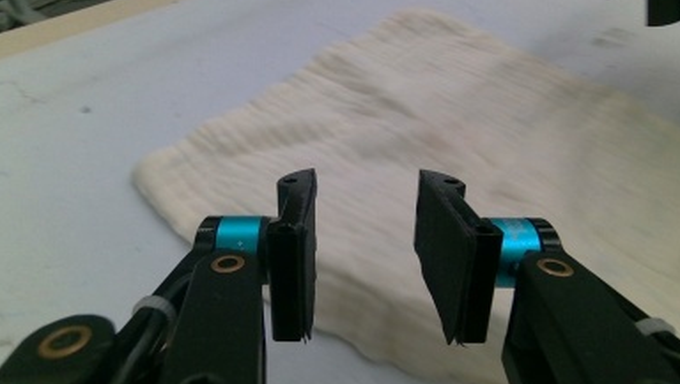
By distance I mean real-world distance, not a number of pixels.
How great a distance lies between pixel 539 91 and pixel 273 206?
0.746 feet

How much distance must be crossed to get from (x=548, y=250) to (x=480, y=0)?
1.289ft

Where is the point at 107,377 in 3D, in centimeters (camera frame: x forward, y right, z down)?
(5.2, -3.2, 2.5)

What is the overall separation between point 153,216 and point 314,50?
7.37 inches

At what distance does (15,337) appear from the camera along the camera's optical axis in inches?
5.83

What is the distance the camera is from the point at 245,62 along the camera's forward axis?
0.936 feet

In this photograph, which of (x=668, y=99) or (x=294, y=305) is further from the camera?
(x=668, y=99)

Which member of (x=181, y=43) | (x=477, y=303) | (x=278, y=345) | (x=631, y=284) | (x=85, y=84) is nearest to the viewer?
(x=477, y=303)

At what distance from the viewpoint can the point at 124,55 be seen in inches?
10.90

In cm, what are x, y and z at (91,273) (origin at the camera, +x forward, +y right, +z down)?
(16.8, -11.2, 3.7)

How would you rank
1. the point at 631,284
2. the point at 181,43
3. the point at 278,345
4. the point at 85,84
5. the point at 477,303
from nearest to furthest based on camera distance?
1. the point at 477,303
2. the point at 278,345
3. the point at 631,284
4. the point at 85,84
5. the point at 181,43

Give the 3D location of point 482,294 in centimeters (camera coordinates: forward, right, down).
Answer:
(7.4, 2.7, 1.9)

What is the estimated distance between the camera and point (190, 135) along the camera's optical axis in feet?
0.752

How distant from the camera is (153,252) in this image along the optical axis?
0.178m

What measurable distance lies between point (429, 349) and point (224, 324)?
0.128 m

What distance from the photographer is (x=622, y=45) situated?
0.359 meters

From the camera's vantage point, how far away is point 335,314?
16.7 centimetres

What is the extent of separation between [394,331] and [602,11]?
431 mm

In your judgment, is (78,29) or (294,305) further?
(78,29)

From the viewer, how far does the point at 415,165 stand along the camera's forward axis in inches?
9.21

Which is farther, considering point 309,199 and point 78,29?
point 78,29

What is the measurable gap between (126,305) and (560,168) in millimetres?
254

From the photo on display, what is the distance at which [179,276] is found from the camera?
7.2 cm
